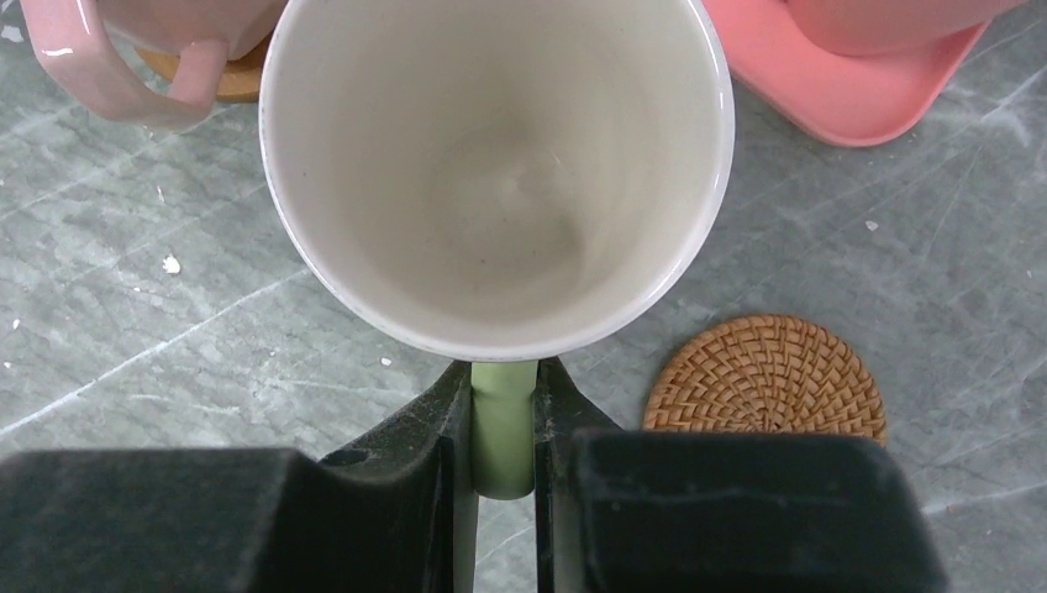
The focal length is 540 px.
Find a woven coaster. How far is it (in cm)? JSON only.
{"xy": [764, 376], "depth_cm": 22.8}
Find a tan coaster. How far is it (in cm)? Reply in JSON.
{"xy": [241, 79], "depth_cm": 21.4}
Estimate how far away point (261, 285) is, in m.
0.224
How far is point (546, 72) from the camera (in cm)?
12.3
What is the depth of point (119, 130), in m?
0.220
